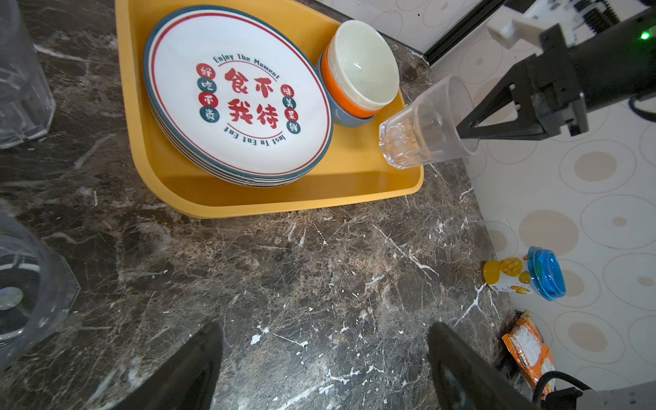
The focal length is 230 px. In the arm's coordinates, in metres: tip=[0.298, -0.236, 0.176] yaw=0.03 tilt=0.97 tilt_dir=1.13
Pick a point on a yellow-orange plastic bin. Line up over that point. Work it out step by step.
Yellow-orange plastic bin: pixel (352, 177)
Spot straight below the gripper: (228, 316)
Error right in the picture ≈ 0.159 m
Error up in the picture ≈ 0.181 m
Picture right, in the arm's axes = (cos(yaw), sin(yaw)) = (cos(0.03), sin(0.03)) = (1.000, 0.030)
Picture up, in the arm's axes = (-sin(yaw), cos(yaw)) = (-0.030, 1.000)
Move = error right · picture right + error up · picture up = 0.159 · (1.000, 0.030) + 0.181 · (-0.030, 1.000) = (0.154, 0.186) m
New position = tip + move = (0.298, -0.236) + (0.154, 0.186) = (0.452, -0.050) m
Length of the move = √(0.154² + 0.186²) = 0.241 m
Lined up to begin with (within 0.02 m)? 0.241 ≥ 0.02, so no
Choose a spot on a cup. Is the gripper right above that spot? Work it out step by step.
Cup: pixel (420, 140)
Spot straight below the gripper: (228, 316)
Error right in the picture ≈ 0.150 m
Error up in the picture ≈ 0.168 m
Picture right, in the arm's axes = (cos(yaw), sin(yaw)) = (cos(0.03), sin(0.03)) = (1.000, 0.030)
Picture up, in the arm's axes = (-sin(yaw), cos(yaw)) = (-0.030, 1.000)
Move = error right · picture right + error up · picture up = 0.150 · (1.000, 0.030) + 0.168 · (-0.030, 1.000) = (0.145, 0.173) m
New position = tip + move = (0.298, -0.236) + (0.145, 0.173) = (0.443, -0.063) m
Length of the move = √(0.145² + 0.173²) = 0.226 m
Lined up (within 0.02 m)? 0.226 ≥ 0.02, so no
